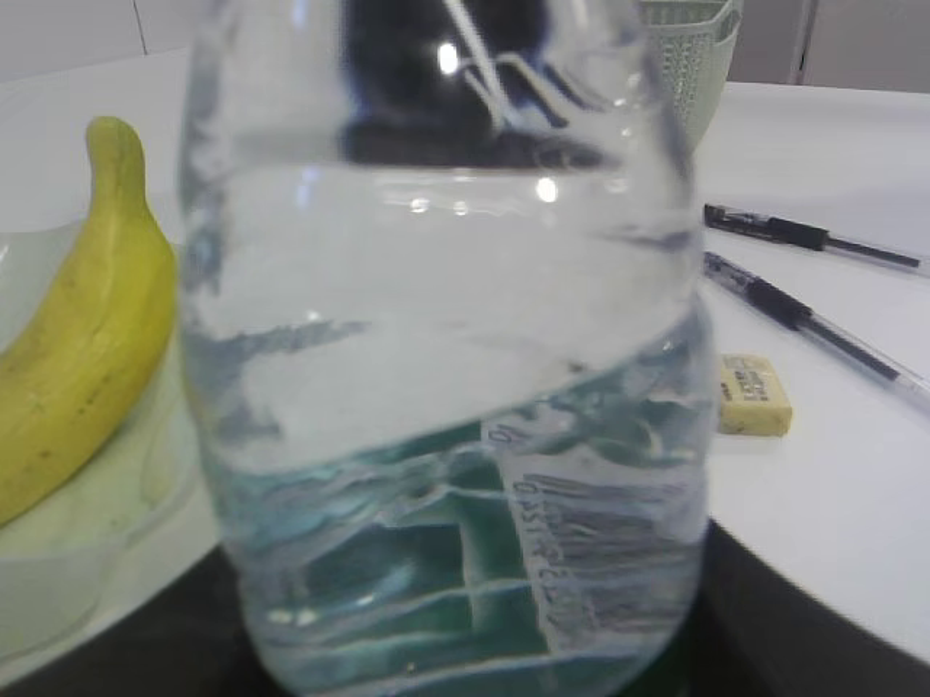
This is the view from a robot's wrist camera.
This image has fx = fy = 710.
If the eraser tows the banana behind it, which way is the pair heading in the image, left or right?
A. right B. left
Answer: A
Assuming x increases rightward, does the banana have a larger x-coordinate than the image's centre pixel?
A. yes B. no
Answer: B
